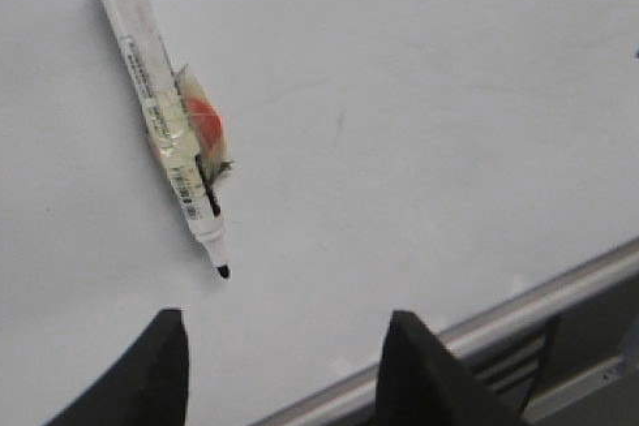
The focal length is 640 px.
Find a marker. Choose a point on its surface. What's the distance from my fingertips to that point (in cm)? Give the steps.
Where the fingertips would meet: pixel (282, 355), depth ≈ 11.6 cm
Marker: pixel (125, 3), depth ≈ 23.0 cm
Ahead = object depth − fingertip depth = 23.0 − 11.6 = 11.4 cm
Right of the fingertips ≈ -5.6 cm
Down from the fingertips ≈ -9.4 cm
Total distance = √(ahead² + right² + down²) = √(11.4² + (-5.6)² + (-9.4)²) = 15.8 cm
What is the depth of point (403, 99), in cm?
29.2
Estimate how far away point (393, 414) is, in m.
0.103
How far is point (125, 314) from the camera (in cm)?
28.6
